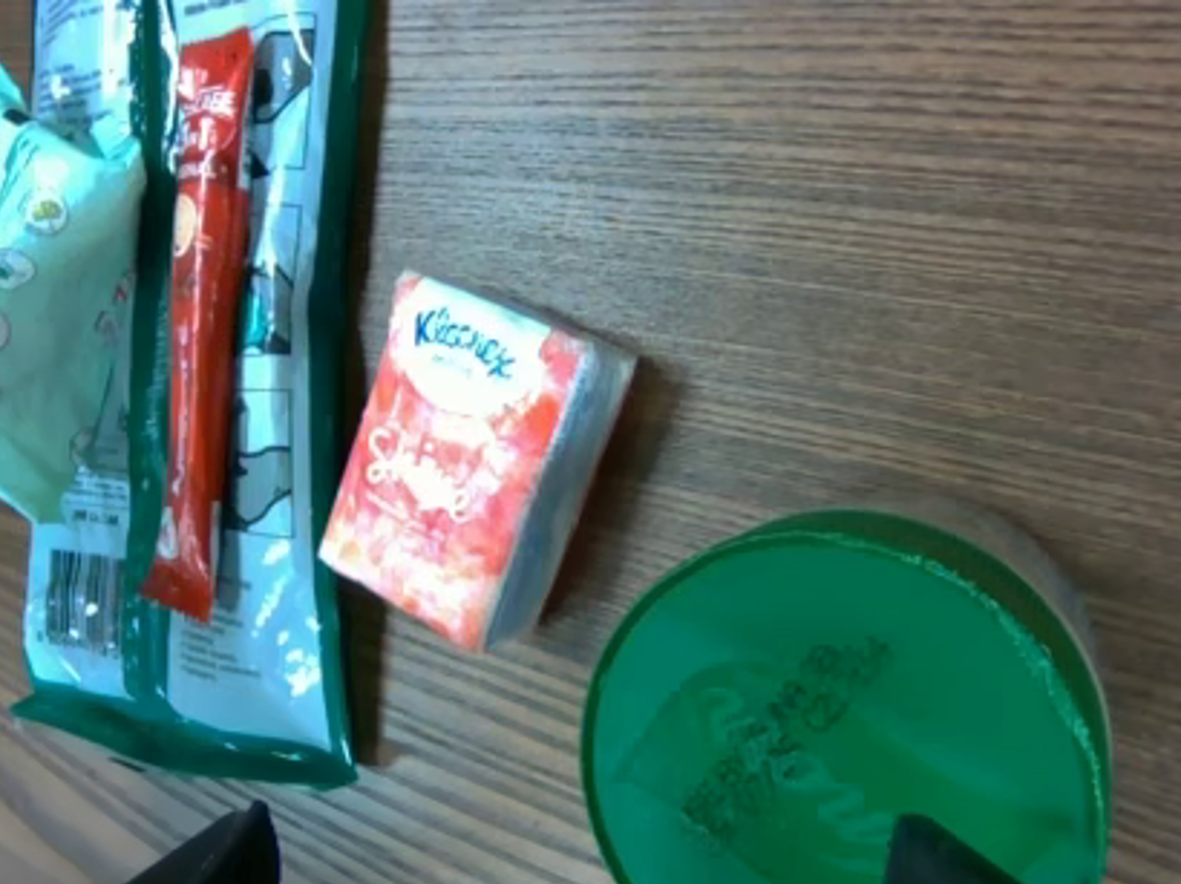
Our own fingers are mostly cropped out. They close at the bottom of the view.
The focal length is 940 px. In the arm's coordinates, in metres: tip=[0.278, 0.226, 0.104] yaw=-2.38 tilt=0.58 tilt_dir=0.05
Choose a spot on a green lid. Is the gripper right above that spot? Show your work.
Green lid: pixel (848, 686)
Where the gripper would land: (691, 764)
Offset right in the image ~ 0.020 m
Offset up in the image ~ 0.013 m
Image right, in the arm's axes = (cos(yaw), sin(yaw)) = (cos(-2.38), sin(-2.38)) = (-0.724, -0.690)
Image up, in the arm's axes = (-sin(yaw), cos(yaw)) = (0.690, -0.724)
Move = offset right * image right + offset up * image up = 0.020 * (-0.724, -0.690) + 0.013 * (0.690, -0.724) = (-0.006, -0.023) m
New position = tip + move = (0.278, 0.226) + (-0.006, -0.023) = (0.272, 0.203) m
Length of the move = sqrt((-0.006)**2 + (-0.023)**2) = 0.024 m
Lined up (within 0.02 m)? 0.024 >= 0.02, so no
